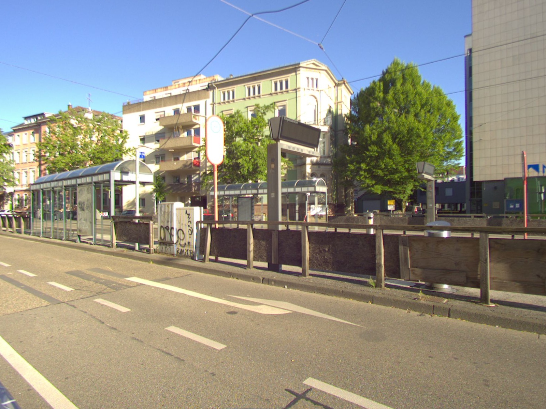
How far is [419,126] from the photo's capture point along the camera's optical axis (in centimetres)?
2854

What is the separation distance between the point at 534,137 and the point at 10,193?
7548 cm

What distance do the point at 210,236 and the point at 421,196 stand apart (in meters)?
68.9

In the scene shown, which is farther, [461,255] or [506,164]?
[506,164]

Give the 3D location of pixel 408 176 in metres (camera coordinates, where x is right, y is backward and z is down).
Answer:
(11.74, -30.54, -2.35)

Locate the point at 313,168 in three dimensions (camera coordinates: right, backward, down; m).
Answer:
(4.08, -34.78, -3.53)

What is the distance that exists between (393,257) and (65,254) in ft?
33.1

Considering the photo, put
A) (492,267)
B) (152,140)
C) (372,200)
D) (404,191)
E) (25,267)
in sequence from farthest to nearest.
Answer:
1. (372,200)
2. (152,140)
3. (404,191)
4. (25,267)
5. (492,267)

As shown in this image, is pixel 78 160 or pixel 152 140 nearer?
pixel 78 160

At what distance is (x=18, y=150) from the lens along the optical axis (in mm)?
57469

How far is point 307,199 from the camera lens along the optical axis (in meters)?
20.5

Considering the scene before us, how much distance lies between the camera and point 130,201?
150 feet

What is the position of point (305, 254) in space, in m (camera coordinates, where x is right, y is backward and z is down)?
(0.61, -6.44, 0.91)

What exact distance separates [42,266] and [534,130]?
127 ft

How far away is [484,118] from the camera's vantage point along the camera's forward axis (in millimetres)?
34701

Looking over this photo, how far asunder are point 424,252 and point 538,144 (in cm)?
3490

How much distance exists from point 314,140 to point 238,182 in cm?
2491

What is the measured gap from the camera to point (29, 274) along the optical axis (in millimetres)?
7367

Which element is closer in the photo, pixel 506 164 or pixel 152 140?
pixel 506 164

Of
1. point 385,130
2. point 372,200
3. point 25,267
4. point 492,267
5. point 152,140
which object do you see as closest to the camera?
point 492,267

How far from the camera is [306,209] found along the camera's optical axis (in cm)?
2041

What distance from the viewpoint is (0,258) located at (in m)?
10.0

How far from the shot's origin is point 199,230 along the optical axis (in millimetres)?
8679
